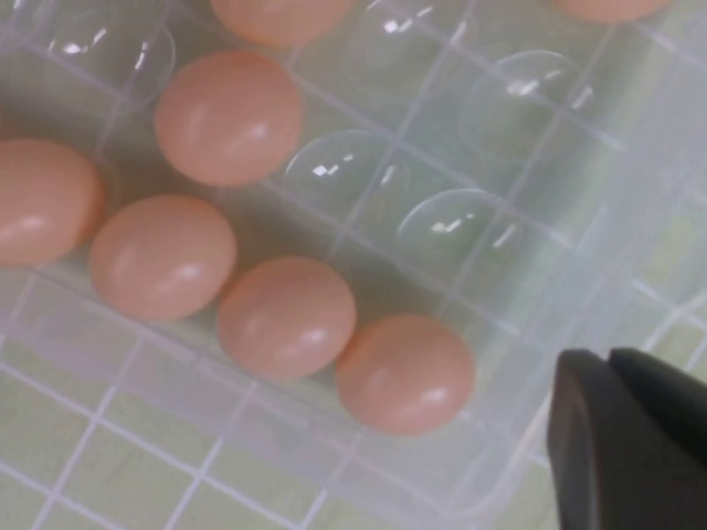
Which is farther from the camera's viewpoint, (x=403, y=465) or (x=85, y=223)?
(x=403, y=465)

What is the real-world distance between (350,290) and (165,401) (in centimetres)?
9.7

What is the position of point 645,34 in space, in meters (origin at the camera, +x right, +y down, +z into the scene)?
(0.111, -0.088, 0.248)

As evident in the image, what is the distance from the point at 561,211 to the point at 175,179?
0.151 m

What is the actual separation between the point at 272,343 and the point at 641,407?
0.503 ft

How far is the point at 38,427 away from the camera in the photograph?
0.284m

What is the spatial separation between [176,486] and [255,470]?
3.5 centimetres

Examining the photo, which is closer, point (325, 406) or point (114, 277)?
point (114, 277)

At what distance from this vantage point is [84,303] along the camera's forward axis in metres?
0.271

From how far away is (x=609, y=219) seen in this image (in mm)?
259

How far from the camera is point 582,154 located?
255 mm

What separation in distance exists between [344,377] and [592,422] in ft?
0.533

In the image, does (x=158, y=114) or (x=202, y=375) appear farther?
(x=202, y=375)

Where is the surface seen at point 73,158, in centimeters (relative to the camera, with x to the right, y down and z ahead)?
(-9.8, -4.2, 24.4)

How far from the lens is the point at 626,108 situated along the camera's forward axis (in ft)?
0.828

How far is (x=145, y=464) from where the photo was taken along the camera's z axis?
28.5 centimetres

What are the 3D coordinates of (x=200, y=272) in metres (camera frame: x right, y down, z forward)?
(-0.050, 0.000, 0.230)

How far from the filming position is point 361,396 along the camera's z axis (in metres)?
0.240

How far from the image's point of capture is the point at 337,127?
0.257 metres

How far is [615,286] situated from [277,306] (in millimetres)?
133

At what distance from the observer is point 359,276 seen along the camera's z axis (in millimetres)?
266
